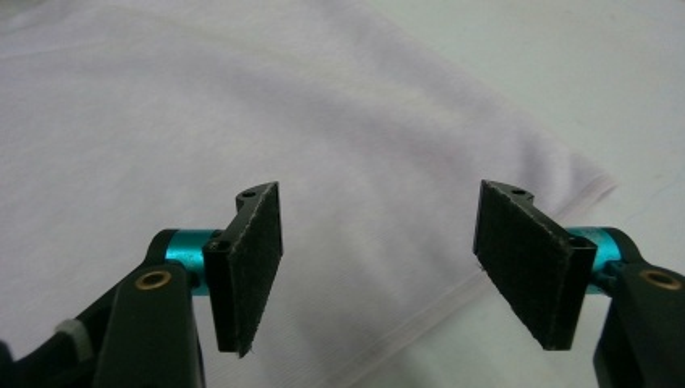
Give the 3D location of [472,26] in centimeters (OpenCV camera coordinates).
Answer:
(8.0, -10.3, 21.5)

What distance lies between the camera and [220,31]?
23.5 cm

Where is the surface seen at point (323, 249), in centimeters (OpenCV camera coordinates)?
(-0.8, 2.3, 14.6)

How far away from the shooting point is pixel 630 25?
0.204m

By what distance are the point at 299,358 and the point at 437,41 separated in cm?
18.6

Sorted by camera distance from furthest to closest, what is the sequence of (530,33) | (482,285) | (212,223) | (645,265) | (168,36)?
(168,36)
(530,33)
(212,223)
(482,285)
(645,265)

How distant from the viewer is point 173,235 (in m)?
0.080

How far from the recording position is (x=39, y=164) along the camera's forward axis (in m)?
0.188

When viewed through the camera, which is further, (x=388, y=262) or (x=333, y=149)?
(x=333, y=149)

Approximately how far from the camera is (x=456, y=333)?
0.420ft

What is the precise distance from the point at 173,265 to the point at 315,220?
0.285 ft

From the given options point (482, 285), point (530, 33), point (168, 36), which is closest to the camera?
point (482, 285)

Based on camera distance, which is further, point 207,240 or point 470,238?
point 470,238

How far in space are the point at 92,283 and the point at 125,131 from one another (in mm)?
87

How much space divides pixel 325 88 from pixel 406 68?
0.154 feet

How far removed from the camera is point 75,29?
0.258 metres

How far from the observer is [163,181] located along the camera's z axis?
172 millimetres

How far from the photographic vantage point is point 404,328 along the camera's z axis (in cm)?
12.9

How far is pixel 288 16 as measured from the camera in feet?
0.775

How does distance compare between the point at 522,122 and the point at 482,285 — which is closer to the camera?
the point at 482,285

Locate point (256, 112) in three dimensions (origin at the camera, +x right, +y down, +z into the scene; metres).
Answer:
(-0.047, -0.044, 0.191)

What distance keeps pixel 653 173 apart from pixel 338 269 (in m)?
0.144

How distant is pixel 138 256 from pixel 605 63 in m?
0.254
